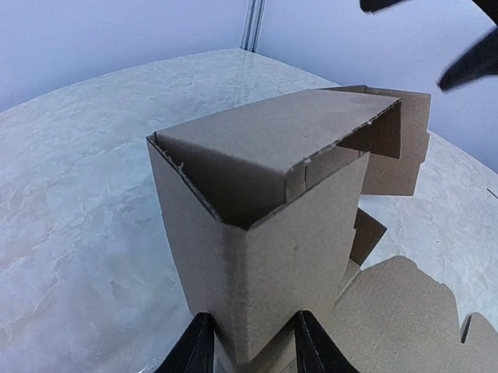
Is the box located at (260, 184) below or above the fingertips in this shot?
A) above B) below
A
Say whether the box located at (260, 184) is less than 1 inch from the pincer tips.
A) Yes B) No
B
